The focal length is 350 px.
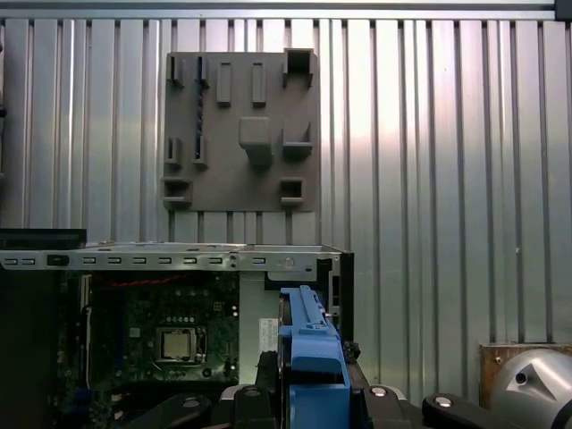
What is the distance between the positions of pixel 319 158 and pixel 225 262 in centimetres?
23.5

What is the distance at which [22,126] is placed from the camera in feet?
1.581

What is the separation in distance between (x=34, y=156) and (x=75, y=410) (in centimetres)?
34.1

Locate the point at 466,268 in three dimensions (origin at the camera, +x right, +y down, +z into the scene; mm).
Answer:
(248, 69, 482)

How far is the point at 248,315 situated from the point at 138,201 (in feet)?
0.842

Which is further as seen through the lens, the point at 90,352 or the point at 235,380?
the point at 235,380

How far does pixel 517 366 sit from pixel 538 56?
1.410 feet

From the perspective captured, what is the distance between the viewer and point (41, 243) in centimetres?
32.6

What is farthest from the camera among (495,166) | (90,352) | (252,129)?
(495,166)

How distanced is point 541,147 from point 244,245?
0.435 meters

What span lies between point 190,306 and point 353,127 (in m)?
0.325

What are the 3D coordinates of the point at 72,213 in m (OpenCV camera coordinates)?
(-0.291, -0.007, 0.478)

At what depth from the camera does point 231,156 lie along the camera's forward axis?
1.568 feet

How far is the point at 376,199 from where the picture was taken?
48.6cm

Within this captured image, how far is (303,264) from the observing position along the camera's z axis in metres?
0.310

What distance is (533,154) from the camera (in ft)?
1.606

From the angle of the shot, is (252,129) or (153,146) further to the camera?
(153,146)

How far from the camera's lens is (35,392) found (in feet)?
1.340

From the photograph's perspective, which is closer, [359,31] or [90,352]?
[90,352]

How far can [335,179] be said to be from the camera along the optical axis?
1.592ft

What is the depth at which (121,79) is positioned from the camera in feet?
1.595

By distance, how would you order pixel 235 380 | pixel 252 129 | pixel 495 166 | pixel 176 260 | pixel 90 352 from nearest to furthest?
pixel 176 260 < pixel 252 129 < pixel 90 352 < pixel 235 380 < pixel 495 166

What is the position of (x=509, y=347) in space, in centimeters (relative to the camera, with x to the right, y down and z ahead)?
(30.0, 17.3, 46.9)
